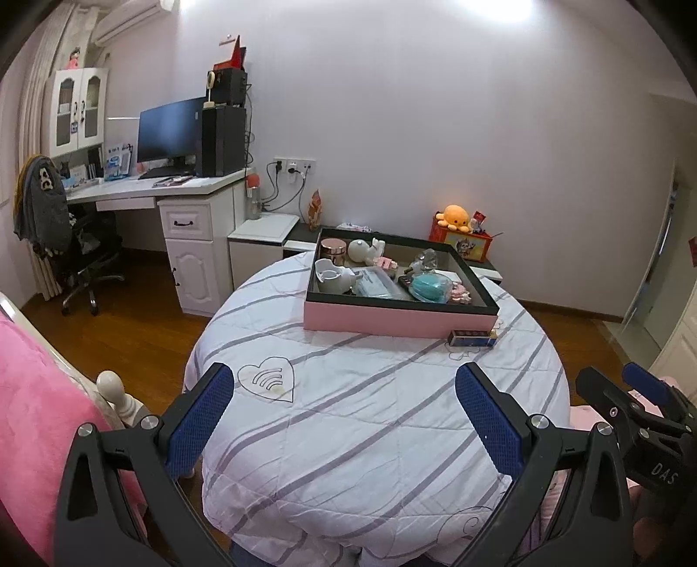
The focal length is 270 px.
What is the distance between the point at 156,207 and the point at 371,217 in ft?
3.927

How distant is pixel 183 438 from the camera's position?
0.205 feet

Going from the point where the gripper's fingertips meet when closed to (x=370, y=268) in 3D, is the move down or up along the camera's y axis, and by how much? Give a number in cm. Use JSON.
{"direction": "up", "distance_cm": 6.6}

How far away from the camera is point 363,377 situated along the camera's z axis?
0.296m

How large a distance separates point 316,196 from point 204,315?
3.001 feet

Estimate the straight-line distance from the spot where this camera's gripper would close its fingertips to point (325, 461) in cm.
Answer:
14.3

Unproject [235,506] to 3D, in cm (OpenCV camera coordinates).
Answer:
(-10.8, 22.1, 18.7)

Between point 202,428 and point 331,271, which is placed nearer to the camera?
point 202,428

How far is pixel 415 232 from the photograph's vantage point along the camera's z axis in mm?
1590

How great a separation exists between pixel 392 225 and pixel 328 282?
1.297 meters

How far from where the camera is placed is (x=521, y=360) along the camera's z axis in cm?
33.4

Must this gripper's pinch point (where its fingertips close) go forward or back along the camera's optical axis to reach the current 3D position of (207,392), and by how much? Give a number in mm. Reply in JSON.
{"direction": "back", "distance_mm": 47}

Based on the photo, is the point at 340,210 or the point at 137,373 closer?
the point at 137,373

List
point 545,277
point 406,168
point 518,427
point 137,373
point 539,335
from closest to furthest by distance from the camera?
point 518,427
point 539,335
point 137,373
point 406,168
point 545,277

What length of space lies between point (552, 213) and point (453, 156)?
0.865 m

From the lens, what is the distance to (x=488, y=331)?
0.364 m

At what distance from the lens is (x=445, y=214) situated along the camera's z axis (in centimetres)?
136.4

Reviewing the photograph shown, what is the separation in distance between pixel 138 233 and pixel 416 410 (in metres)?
2.350

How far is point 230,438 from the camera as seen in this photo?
0.214m

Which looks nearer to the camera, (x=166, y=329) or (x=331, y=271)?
(x=331, y=271)

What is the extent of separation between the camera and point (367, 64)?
1084 mm

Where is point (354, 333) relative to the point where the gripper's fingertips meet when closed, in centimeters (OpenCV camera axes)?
(1.7, 2.8, 22.9)

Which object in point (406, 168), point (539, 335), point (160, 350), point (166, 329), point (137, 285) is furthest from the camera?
point (137, 285)

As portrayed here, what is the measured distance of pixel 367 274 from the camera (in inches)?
16.98

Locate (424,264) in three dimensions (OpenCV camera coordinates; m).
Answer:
(0.160, -0.044, 0.505)

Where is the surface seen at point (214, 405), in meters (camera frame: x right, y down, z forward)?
(-0.048, 0.045, 0.086)

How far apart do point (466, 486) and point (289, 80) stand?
169.9 cm
